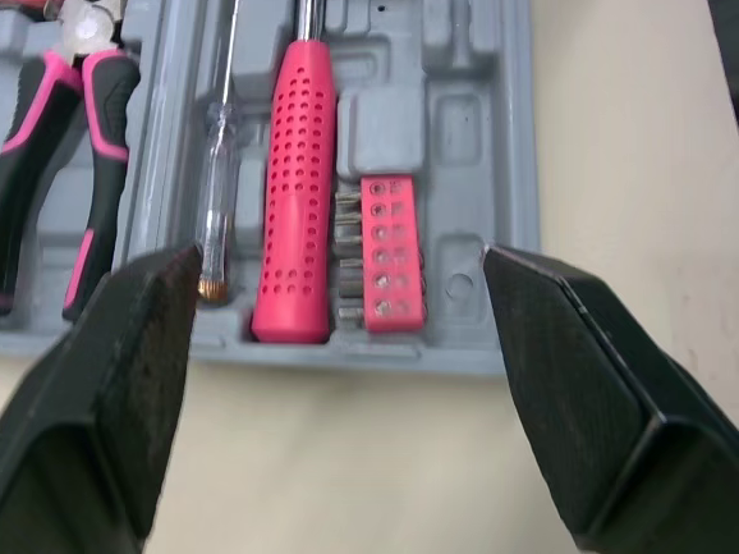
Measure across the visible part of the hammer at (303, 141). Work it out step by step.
Real size ~ 2.2 cm
Endpoints: (270, 140), (335, 143)
Size in pixels = sqrt((335 - 270)**2 + (143 - 140)**2) = 65 px
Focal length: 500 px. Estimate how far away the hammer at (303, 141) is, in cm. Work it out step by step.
Depth = focal length * real size / size in pixels = 500 * 2.2 / 65 = 16.9 cm
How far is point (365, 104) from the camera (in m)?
0.162
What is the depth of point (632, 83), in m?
0.165
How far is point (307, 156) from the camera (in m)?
0.160
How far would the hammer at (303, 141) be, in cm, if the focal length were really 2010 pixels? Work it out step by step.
Depth = focal length * real size / size in pixels = 2010 * 2.2 / 65 = 68.0 cm
